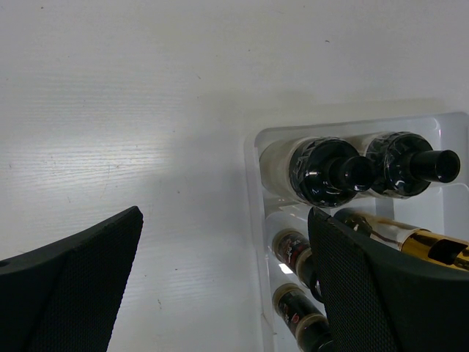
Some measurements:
12 cm forward along the gripper axis — would that still leave it short of the black cap near 435,165?

nope

Need the left-right offset of the black cap near 435,165 wrt the fingertips.

15.3 cm right

